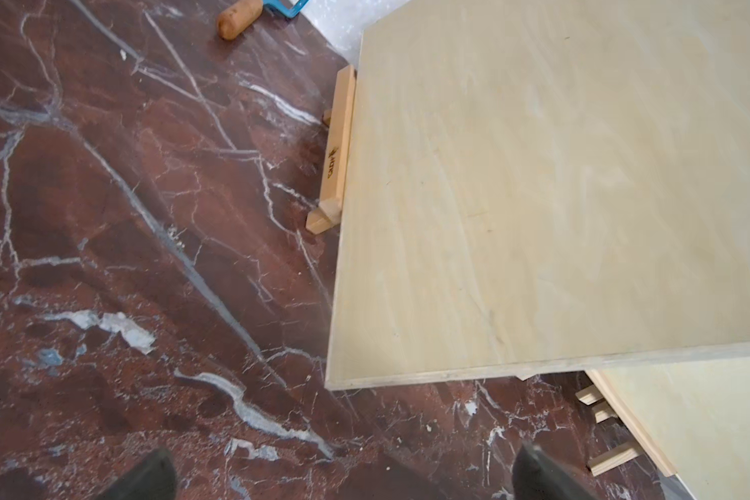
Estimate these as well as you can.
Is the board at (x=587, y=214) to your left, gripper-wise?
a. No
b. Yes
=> a
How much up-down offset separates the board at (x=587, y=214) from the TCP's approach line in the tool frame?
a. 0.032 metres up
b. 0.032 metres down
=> a
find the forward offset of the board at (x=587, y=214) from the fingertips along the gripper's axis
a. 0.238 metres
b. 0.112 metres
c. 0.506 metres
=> b
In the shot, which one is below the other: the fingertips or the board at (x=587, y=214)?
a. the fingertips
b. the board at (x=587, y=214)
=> a
